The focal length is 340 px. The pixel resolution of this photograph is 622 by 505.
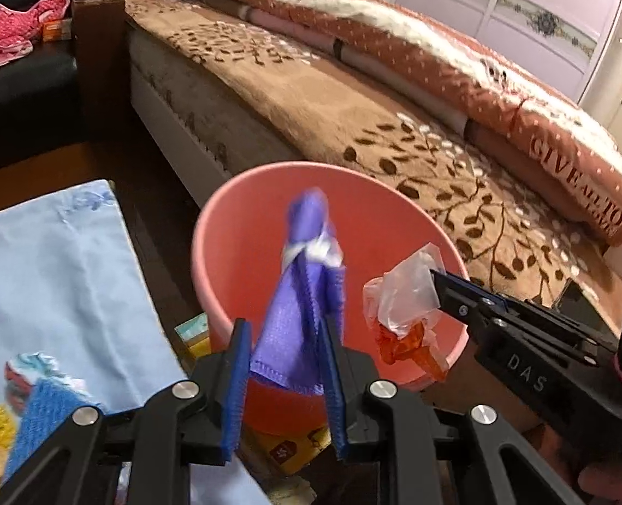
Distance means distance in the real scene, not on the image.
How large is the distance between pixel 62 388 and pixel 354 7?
2.488 feet

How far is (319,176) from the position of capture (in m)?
0.318

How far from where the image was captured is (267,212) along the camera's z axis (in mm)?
309

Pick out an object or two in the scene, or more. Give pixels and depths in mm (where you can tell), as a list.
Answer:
- pale blue cloth (76, 285): 199 mm
- bed (338, 100): 481 mm
- pink bucket (229, 242): 274 mm
- purple cloth bag (300, 307): 130 mm
- blue sponge (38, 422): 109 mm
- black armchair (11, 61)

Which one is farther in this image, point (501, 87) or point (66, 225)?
point (501, 87)

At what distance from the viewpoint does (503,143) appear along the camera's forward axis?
44.1 cm

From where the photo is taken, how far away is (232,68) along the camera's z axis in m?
0.524

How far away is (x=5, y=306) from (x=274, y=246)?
0.849ft

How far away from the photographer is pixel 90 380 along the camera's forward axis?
0.547 ft

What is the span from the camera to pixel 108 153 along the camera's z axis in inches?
39.25

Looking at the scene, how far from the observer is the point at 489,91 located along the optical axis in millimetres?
421

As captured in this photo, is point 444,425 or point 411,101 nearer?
point 444,425

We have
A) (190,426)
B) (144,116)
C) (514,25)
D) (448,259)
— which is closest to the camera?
(190,426)

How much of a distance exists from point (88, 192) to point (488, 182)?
47.6 cm

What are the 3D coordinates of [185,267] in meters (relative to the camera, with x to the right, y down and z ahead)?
(-0.324, 0.040, 0.827)

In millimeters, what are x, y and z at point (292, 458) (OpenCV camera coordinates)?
(-17, 242, 340)

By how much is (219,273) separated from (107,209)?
0.367 ft

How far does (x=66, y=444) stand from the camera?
0.157 ft
